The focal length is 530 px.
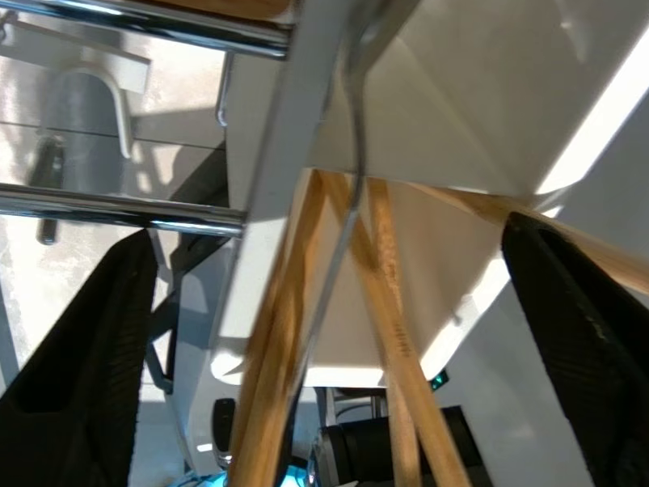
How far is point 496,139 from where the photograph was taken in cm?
13.2

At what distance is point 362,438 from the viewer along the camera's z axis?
483 mm

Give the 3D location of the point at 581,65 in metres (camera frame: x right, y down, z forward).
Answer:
(0.055, -0.038, 0.117)

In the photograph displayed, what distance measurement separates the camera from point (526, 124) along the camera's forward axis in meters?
0.128

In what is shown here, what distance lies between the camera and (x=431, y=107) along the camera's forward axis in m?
0.133

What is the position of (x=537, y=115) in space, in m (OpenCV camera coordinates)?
(0.049, -0.030, 0.126)

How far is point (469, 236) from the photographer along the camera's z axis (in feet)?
0.490

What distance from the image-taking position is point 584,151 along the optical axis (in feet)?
0.416

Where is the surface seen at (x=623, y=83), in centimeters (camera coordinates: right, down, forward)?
(6.3, -3.4, 11.7)

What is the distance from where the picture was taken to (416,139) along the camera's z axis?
132 mm

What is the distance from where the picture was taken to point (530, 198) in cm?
13.5

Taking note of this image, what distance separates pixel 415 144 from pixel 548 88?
3.1 centimetres

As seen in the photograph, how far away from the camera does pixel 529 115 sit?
12.7 cm
